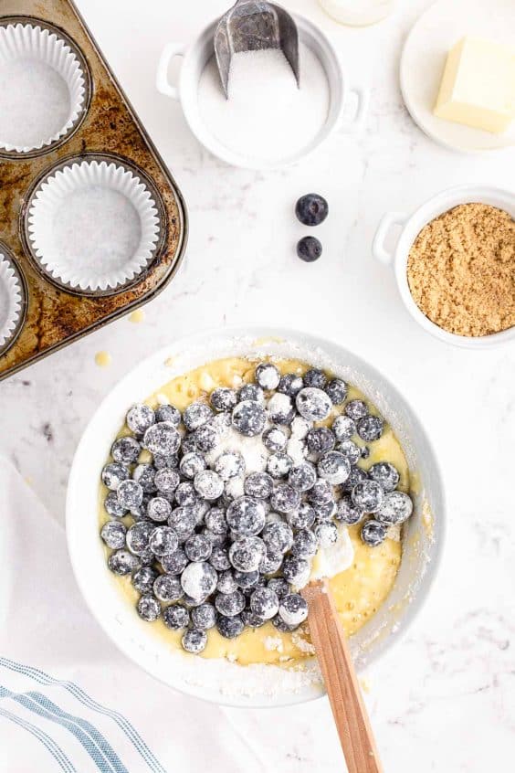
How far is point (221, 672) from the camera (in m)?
0.58
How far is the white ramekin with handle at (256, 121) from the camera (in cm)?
59.6
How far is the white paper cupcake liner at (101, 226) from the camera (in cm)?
61.6
